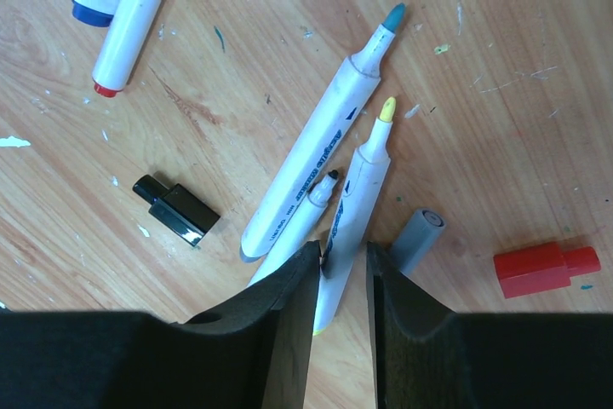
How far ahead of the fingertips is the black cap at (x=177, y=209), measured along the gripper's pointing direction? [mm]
9

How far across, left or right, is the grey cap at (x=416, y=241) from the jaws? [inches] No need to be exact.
1 to the right

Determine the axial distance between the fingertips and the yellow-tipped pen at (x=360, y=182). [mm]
6

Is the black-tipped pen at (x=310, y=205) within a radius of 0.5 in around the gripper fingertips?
nope

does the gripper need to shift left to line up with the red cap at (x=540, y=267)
nope

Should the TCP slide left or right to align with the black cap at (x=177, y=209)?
left

